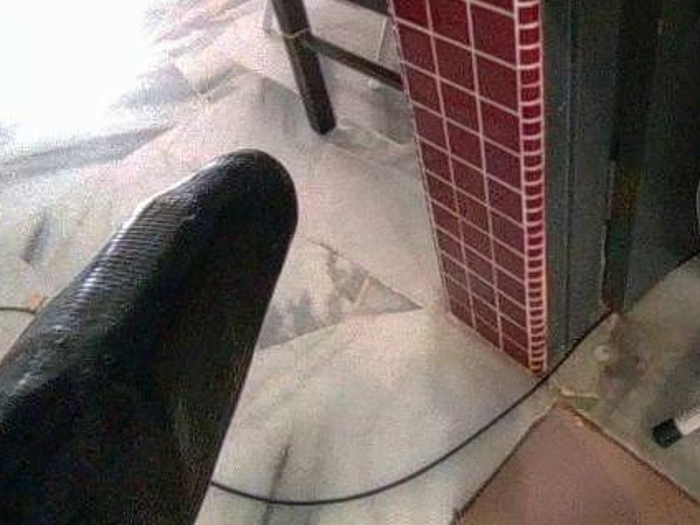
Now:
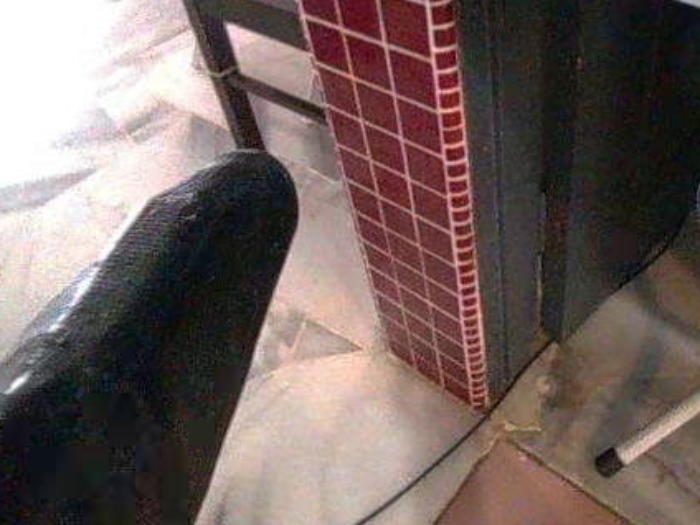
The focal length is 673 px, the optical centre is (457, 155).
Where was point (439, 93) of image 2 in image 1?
[520, 49]
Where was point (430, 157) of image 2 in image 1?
[505, 115]
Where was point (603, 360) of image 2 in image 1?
[664, 333]
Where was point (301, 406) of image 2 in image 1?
[363, 360]
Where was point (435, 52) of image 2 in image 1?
[518, 6]
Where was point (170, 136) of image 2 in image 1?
[242, 96]
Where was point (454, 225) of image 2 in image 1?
[525, 184]
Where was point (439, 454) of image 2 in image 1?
[495, 415]
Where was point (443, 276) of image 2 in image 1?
[510, 237]
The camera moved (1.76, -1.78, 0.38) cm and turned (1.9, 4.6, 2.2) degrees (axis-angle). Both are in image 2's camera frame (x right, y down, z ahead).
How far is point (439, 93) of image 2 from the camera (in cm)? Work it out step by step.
In image 1: (520, 49)
Lens distortion: small
With the camera's turn undone = (520, 49) rotated by (-1.9, -4.6, -2.2) degrees = (462, 71)
Shift in x = 462 - 439 = 23 px
Pixels from centre = 462 - 457 = 5 px
Depth = (focal length · move right - pixels from centre · move ahead) / shift = (673 · 1.76 - 5 · 0.38) / 23 = (1184.48 - 1.9) / 23 = 1182.58 / 23 = 51.4 cm
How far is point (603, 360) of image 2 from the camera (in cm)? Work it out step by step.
In image 1: (664, 333)
Lens distortion: small
With the camera's turn undone = (664, 333) rotated by (-1.9, -4.6, -2.2) degrees = (615, 346)
Shift in y = 346 - 360 = -14 px
Pixels from centre = 346 - 155 = 191 px
Depth = (focal length · move down - pixels from centre · move ahead) / shift = (673 · (-1.78) - 191 · 0.38) / (-14) = (-1197.94 - 72.58) / (-14) = -1270.52 / (-14) = 90.8 cm
